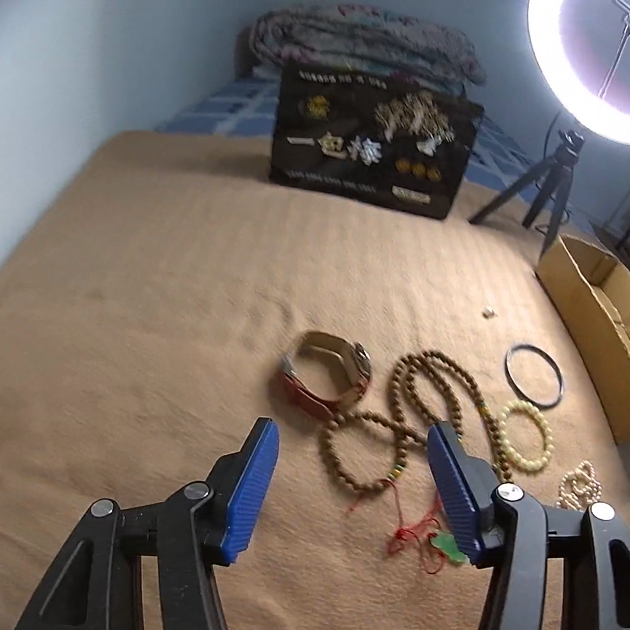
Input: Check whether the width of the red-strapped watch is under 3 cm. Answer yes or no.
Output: no
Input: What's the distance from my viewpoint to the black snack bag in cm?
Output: 33.8
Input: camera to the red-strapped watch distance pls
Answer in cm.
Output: 22.7
